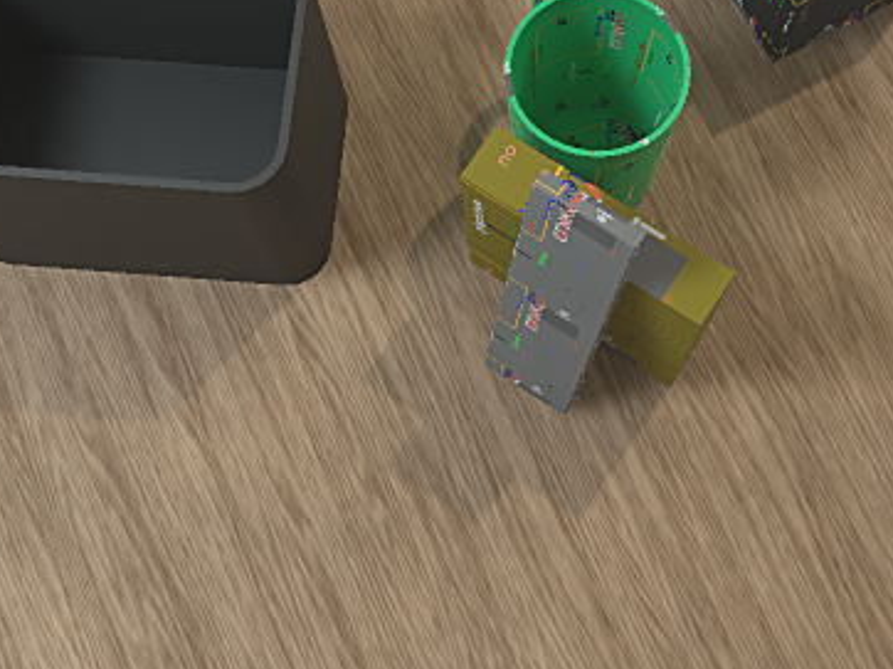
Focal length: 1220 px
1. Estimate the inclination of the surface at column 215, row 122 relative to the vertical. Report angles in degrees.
90°
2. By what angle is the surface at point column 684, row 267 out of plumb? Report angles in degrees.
90°
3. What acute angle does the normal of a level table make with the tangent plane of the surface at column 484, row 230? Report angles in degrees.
0°
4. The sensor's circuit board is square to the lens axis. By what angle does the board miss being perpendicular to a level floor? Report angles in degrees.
73°
